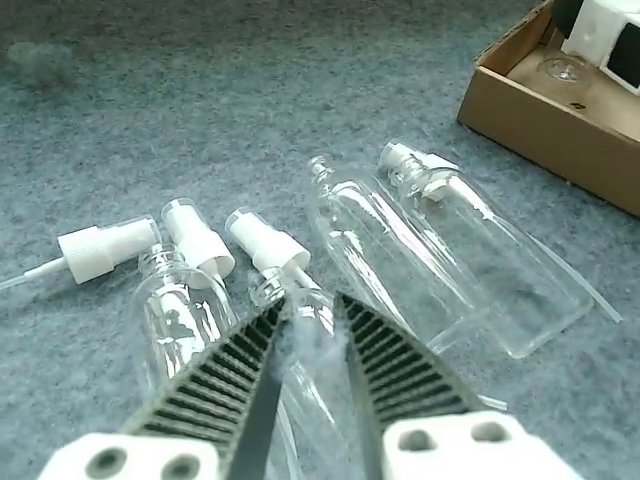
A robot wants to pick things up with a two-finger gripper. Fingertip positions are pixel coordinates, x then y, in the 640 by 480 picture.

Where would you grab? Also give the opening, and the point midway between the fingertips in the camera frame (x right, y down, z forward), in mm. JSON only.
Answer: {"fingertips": [[412, 145], [439, 250]], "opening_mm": 79, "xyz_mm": [59, -25, 254]}

